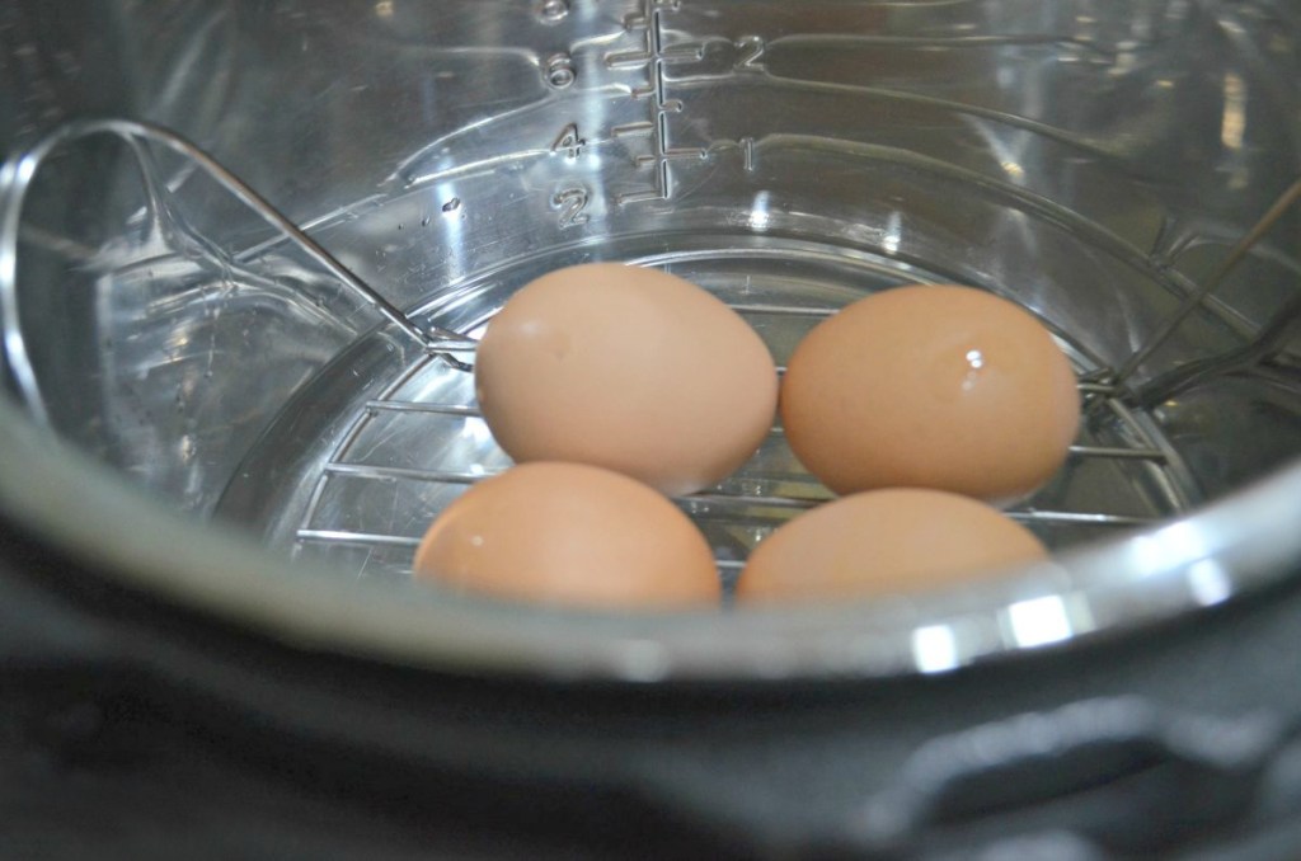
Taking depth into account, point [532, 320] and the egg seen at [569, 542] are 68 mm apart.
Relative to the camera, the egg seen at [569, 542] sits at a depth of 347 mm.
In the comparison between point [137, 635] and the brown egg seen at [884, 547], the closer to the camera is point [137, 635].
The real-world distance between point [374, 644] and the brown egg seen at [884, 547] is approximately 109 mm.
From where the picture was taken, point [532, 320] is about 399 mm away.
